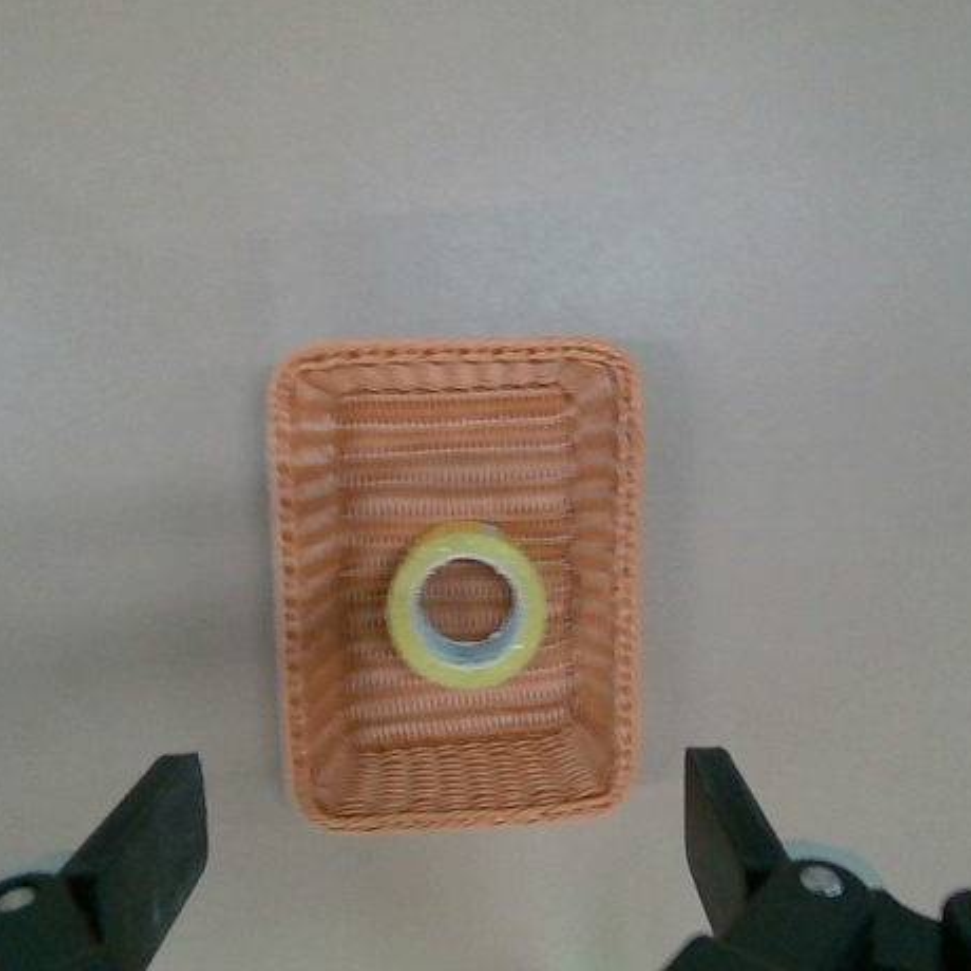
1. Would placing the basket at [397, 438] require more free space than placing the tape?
yes
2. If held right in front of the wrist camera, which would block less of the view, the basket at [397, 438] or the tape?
the tape
